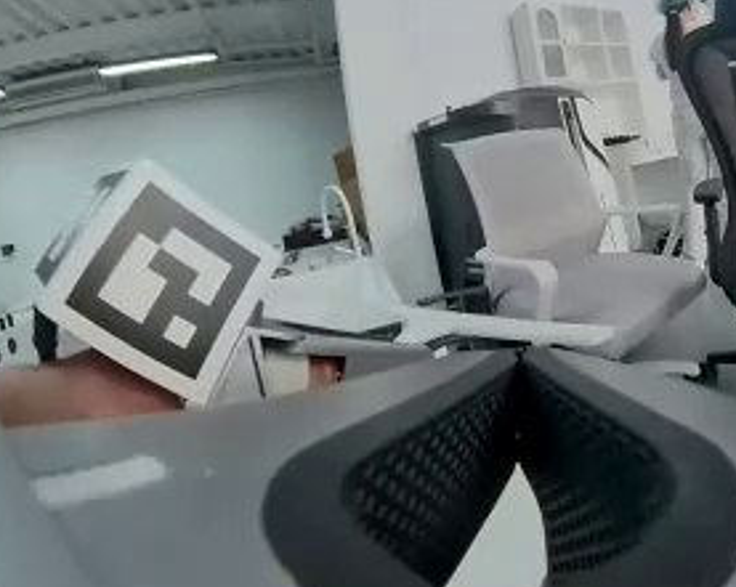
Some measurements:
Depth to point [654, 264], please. 90.7 centimetres
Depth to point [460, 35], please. 221.4 centimetres
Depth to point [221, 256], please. 15.7 centimetres
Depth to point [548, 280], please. 75.9 centimetres
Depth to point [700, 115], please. 54.6 centimetres
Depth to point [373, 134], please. 162.6 centimetres
